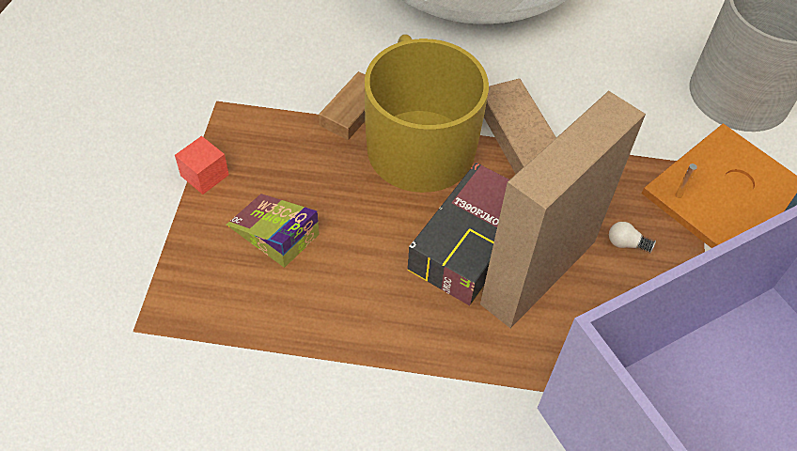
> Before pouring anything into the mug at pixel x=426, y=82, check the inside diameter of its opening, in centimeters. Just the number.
9
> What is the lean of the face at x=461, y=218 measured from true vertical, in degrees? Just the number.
90
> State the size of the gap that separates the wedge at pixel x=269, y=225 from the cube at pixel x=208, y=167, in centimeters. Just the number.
3
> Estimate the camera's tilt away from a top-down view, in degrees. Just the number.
35
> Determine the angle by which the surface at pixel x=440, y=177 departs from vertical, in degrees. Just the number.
3
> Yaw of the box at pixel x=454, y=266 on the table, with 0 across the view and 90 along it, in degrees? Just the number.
57
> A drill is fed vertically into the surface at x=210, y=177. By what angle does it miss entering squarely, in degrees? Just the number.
90
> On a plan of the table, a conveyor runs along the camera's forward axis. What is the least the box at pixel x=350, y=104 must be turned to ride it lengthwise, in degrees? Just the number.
29
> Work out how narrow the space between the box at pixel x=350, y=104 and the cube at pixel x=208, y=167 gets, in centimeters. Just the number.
9
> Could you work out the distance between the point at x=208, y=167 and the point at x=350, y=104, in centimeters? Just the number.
14
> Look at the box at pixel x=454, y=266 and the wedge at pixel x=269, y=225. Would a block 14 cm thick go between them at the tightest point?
no
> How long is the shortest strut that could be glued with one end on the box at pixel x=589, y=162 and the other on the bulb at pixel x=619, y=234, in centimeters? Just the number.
1
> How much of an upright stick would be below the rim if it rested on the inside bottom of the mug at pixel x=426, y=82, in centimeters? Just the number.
8
